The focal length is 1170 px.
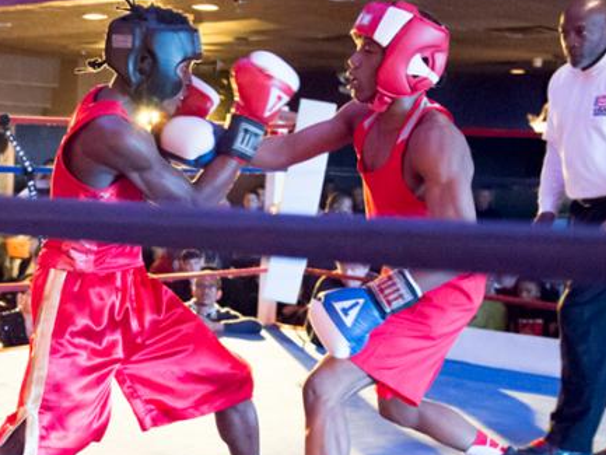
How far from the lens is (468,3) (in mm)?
8010

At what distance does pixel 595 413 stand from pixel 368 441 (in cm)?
54

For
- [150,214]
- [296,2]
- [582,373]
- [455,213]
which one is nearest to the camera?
[150,214]

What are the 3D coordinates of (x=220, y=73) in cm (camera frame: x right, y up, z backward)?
(-88, 164, -1253)

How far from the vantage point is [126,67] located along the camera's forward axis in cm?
192

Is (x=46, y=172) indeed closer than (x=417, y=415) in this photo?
No

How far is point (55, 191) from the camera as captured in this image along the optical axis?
6.26 feet

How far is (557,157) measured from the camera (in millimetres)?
2855

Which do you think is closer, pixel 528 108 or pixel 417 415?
pixel 417 415

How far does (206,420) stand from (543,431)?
889mm

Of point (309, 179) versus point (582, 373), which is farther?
point (309, 179)

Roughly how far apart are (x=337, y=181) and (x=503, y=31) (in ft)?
10.1

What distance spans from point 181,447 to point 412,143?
1.11 meters

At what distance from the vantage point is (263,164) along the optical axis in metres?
2.24

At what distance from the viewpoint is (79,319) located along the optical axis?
6.18 ft

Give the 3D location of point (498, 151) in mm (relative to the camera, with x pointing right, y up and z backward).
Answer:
(2013, 776, -12149)

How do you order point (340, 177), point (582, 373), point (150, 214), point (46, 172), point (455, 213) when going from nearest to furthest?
point (150, 214) < point (455, 213) < point (582, 373) < point (46, 172) < point (340, 177)

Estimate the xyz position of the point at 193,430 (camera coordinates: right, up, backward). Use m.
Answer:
(-0.27, -0.50, -2.89)

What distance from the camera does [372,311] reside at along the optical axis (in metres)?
1.84

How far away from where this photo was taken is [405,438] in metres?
2.88

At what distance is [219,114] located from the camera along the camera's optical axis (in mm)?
11441

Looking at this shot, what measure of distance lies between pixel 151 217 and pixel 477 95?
1190 centimetres

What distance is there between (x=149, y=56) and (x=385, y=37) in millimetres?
392
